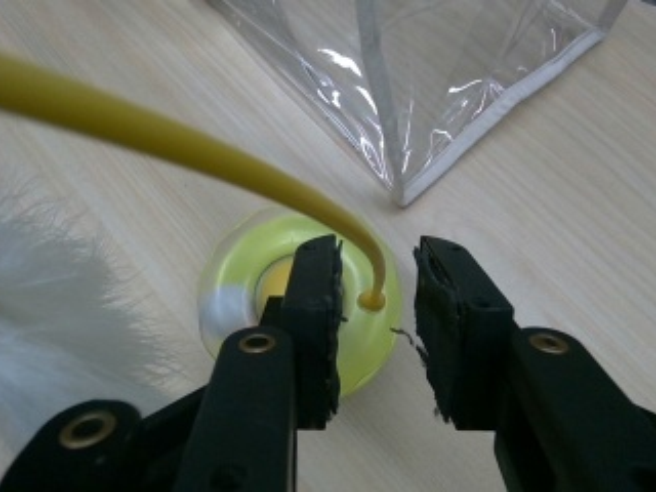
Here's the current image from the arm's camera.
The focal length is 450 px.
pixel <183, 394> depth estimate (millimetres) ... 223
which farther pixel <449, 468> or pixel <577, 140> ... pixel <577, 140>
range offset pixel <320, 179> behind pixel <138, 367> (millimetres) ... 37
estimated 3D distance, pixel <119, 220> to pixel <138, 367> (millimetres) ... 83
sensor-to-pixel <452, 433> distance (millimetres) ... 219
